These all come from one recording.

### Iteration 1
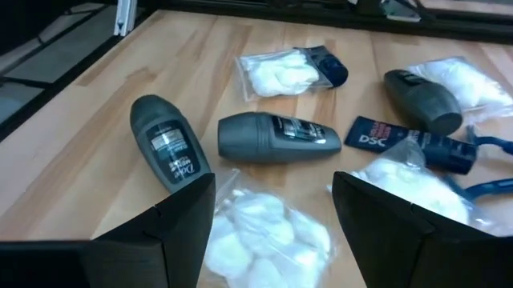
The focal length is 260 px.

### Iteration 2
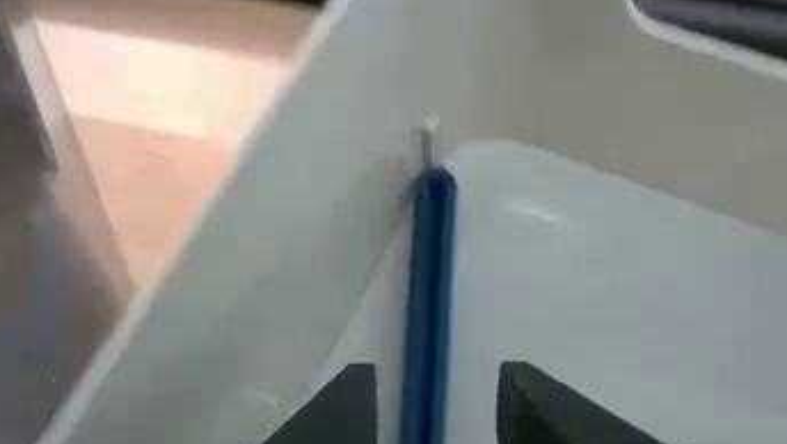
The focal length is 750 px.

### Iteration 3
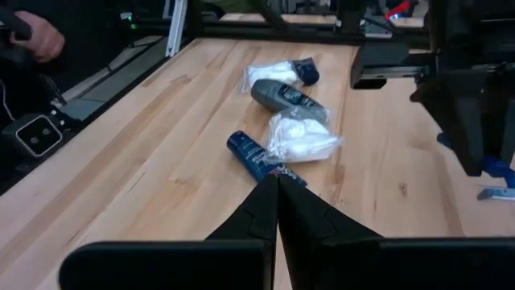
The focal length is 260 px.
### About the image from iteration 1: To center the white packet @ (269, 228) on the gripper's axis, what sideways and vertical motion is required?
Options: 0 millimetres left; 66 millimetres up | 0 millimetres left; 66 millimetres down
0 millimetres left; 66 millimetres down

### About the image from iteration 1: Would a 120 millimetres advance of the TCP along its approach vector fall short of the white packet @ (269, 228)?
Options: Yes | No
No

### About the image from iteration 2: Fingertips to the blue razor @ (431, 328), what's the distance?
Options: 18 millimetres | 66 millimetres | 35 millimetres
66 millimetres

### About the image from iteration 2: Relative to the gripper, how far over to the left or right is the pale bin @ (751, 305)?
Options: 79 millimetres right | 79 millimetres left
79 millimetres right

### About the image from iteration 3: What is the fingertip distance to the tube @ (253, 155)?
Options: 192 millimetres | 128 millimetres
192 millimetres

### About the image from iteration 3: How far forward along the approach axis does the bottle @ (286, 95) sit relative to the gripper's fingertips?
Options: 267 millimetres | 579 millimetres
267 millimetres

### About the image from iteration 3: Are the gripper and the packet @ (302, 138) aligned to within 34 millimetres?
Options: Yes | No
No

